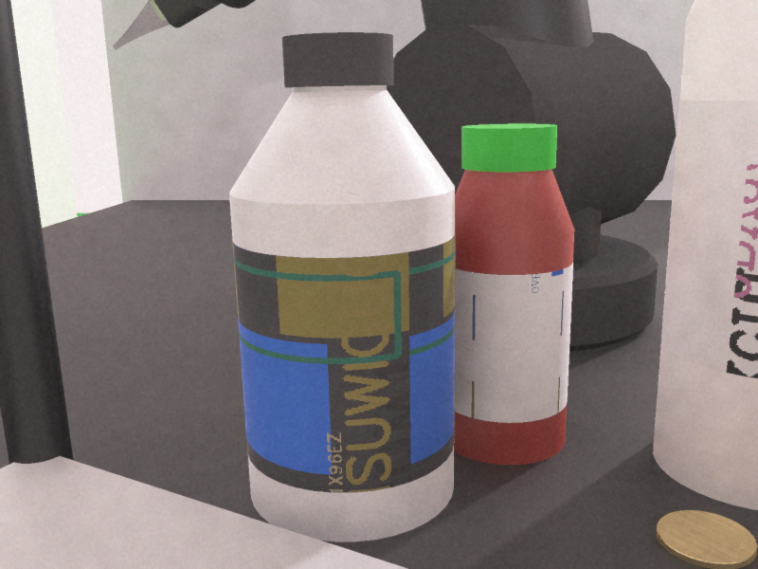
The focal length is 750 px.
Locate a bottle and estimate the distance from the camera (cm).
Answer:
(346, 302), 18.8 cm

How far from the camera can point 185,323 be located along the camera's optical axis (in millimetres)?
404

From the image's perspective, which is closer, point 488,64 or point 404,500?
point 404,500

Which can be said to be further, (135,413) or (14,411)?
(135,413)

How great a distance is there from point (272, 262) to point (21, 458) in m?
0.108

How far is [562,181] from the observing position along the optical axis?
13.11 inches

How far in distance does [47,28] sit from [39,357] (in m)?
1.543

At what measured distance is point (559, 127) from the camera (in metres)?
0.322

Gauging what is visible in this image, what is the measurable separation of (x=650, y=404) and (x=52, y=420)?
214mm

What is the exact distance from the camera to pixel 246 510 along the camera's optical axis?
0.726 feet

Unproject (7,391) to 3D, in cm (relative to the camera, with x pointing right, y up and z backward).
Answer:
(-11.1, -3.2, -22.3)

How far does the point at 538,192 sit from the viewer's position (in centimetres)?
22.9

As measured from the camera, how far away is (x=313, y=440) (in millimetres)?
198

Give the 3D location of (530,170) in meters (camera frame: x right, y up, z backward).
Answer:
(0.046, 0.035, -0.228)

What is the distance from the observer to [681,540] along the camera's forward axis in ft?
0.653

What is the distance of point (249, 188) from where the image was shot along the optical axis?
0.636ft

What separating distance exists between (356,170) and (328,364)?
50 millimetres

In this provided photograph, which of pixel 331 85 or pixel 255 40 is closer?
pixel 331 85
